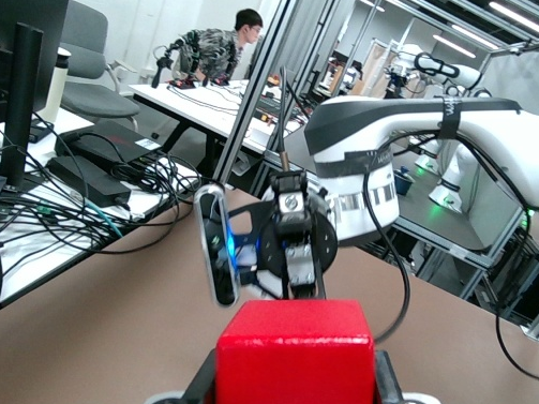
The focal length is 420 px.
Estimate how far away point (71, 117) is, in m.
1.362
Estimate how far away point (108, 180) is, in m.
1.034
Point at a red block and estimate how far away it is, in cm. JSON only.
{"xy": [294, 359], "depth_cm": 12.6}
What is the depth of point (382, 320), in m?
1.059
